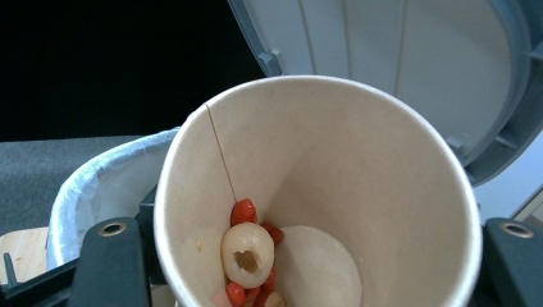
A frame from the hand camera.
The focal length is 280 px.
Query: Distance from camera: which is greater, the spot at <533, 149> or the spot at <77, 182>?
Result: spot at <533, 149>
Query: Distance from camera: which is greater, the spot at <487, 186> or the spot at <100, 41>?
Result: spot at <487, 186>
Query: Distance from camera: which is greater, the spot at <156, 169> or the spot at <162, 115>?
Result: spot at <162, 115>
